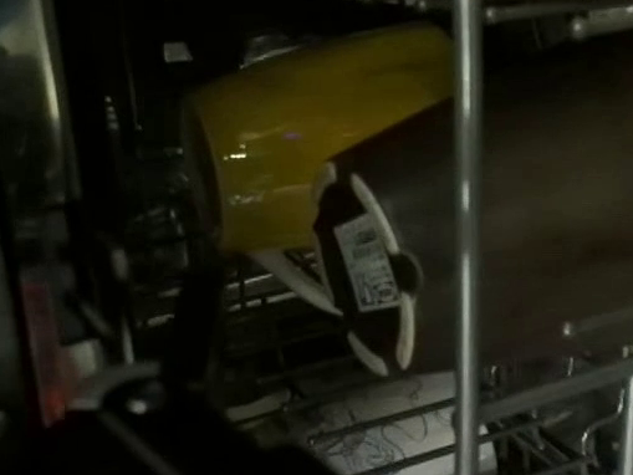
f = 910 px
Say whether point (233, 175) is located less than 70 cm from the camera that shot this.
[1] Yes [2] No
[1] Yes

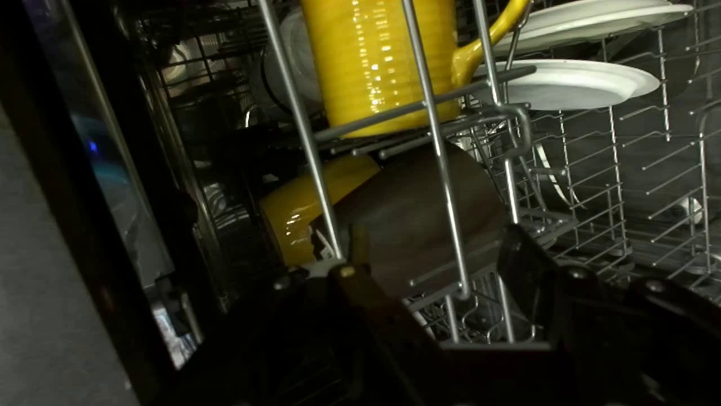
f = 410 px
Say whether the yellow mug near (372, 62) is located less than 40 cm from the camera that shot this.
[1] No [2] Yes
[2] Yes

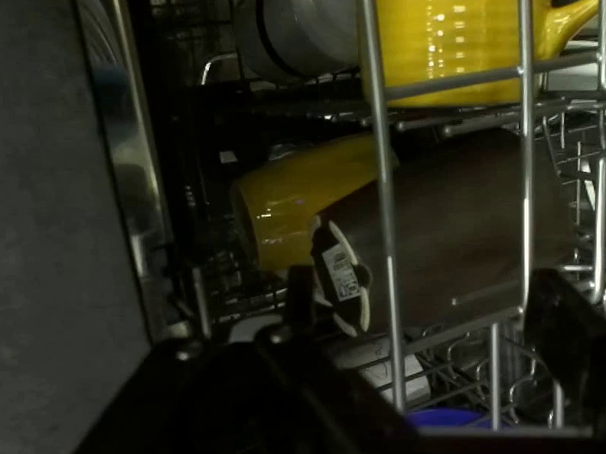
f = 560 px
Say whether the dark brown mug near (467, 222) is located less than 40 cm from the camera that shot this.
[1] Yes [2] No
[1] Yes

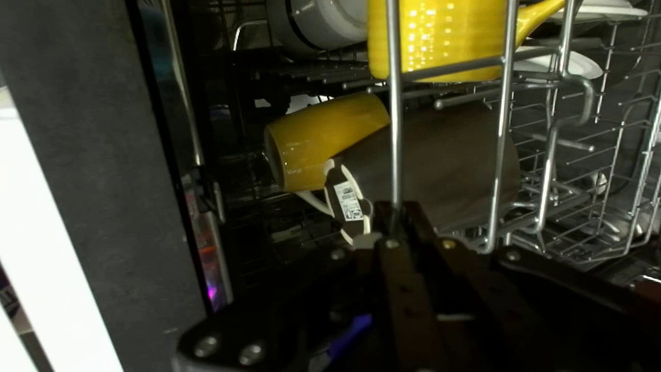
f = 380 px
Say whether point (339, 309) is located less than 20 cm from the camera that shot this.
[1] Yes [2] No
[1] Yes

